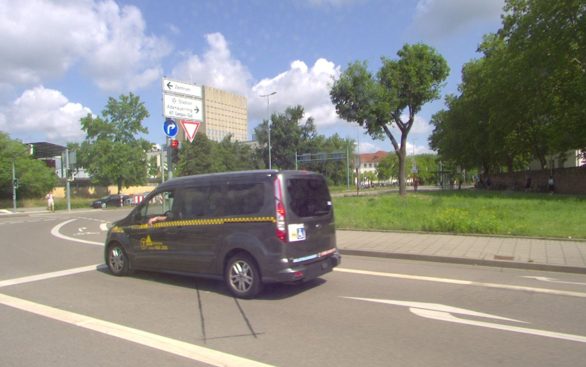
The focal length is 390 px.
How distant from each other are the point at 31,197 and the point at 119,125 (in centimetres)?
1522

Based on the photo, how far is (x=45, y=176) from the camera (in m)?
46.1

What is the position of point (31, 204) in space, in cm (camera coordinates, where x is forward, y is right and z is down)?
(4464, -2965, 229)

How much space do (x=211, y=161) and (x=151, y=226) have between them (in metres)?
64.8

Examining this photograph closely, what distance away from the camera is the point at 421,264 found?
26.8 feet

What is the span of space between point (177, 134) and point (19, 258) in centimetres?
643

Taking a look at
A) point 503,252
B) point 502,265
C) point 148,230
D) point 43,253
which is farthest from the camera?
point 43,253

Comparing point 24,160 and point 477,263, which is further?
point 24,160

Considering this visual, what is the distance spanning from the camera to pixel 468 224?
11.1m

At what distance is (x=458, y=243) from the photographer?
9.87 m

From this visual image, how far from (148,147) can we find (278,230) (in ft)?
180

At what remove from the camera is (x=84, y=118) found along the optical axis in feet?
178

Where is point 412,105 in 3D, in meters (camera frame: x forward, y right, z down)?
(28.09, 8.47, -5.33)

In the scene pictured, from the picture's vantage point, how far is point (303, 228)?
219 inches

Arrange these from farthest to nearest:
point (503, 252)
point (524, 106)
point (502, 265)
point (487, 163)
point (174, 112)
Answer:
point (487, 163), point (524, 106), point (174, 112), point (503, 252), point (502, 265)

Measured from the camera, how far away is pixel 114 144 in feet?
187

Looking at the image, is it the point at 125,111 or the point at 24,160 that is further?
the point at 125,111

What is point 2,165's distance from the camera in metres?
40.3

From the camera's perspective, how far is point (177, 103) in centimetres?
1409

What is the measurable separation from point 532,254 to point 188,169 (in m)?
66.1

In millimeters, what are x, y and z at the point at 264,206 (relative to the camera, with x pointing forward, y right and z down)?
(5410, -398, 308)

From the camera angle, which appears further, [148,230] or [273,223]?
[148,230]

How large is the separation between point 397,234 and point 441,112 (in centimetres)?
6125
